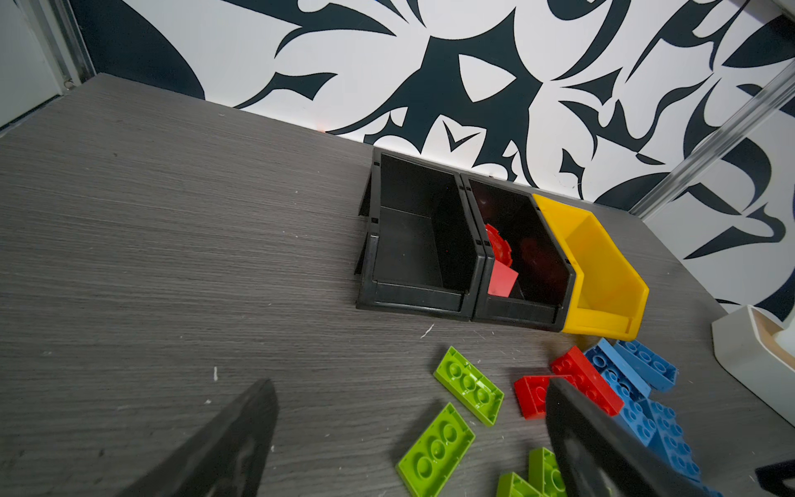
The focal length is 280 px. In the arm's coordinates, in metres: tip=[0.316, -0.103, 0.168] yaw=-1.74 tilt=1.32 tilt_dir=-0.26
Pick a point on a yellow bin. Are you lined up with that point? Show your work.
Yellow bin: pixel (611, 290)
Going straight down, the gripper lands at: (329, 486)
Gap right in the image: about 0.344 m
Gap up in the image: about 0.204 m
Image right, in the arm's axes = (cos(yaw), sin(yaw)) = (cos(-1.74), sin(-1.74)) = (-0.168, -0.986)
Image up, in the arm's axes = (-sin(yaw), cos(yaw)) = (0.986, -0.168)
Move = gap right * image right + gap up * image up = 0.344 * (-0.168, -0.986) + 0.204 * (0.986, -0.168) = (0.143, -0.373) m
New position = tip + move = (0.316, -0.103) + (0.143, -0.373) = (0.459, -0.476) m
Length of the move = sqrt(0.143^2 + (-0.373)^2) = 0.399 m
Lined up (within 0.02 m)? 0.399 >= 0.02, so no
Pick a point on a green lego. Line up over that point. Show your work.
Green lego: pixel (456, 373)
Going straight down, the gripper lands at: (329, 486)
Gap right in the image: about 0.104 m
Gap up in the image: about 0.081 m
Image right, in the arm's axes = (cos(yaw), sin(yaw)) = (cos(-1.74), sin(-1.74)) = (-0.168, -0.986)
Image up, in the arm's axes = (-sin(yaw), cos(yaw)) = (0.986, -0.168)
Move = gap right * image right + gap up * image up = 0.104 * (-0.168, -0.986) + 0.081 * (0.986, -0.168) = (0.062, -0.116) m
New position = tip + move = (0.316, -0.103) + (0.062, -0.116) = (0.378, -0.219) m
Length of the move = sqrt(0.062^2 + (-0.116)^2) = 0.132 m
Already lined up (within 0.02 m)? 0.132 >= 0.02, so no
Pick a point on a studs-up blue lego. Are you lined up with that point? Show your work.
Studs-up blue lego: pixel (630, 418)
Going straight down, the gripper lands at: (329, 486)
Gap right in the image: about 0.302 m
Gap up in the image: about 0.060 m
Image right, in the arm's axes = (cos(yaw), sin(yaw)) = (cos(-1.74), sin(-1.74)) = (-0.168, -0.986)
Image up, in the arm's axes = (-sin(yaw), cos(yaw)) = (0.986, -0.168)
Move = gap right * image right + gap up * image up = 0.302 * (-0.168, -0.986) + 0.060 * (0.986, -0.168) = (0.008, -0.308) m
New position = tip + move = (0.316, -0.103) + (0.008, -0.308) = (0.324, -0.411) m
Length of the move = sqrt(0.008^2 + (-0.308)^2) = 0.308 m
Lined up (within 0.02 m)? 0.308 >= 0.02, so no
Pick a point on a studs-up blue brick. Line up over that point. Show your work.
Studs-up blue brick: pixel (655, 370)
Going straight down, the gripper lands at: (329, 486)
Gap right in the image: about 0.367 m
Gap up in the image: about 0.111 m
Image right, in the arm's axes = (cos(yaw), sin(yaw)) = (cos(-1.74), sin(-1.74)) = (-0.168, -0.986)
Image up, in the arm's axes = (-sin(yaw), cos(yaw)) = (0.986, -0.168)
Move = gap right * image right + gap up * image up = 0.367 * (-0.168, -0.986) + 0.111 * (0.986, -0.168) = (0.048, -0.381) m
New position = tip + move = (0.316, -0.103) + (0.048, -0.381) = (0.364, -0.484) m
Length of the move = sqrt(0.048^2 + (-0.381)^2) = 0.384 m
Already lined up (within 0.02 m)? 0.384 >= 0.02, so no
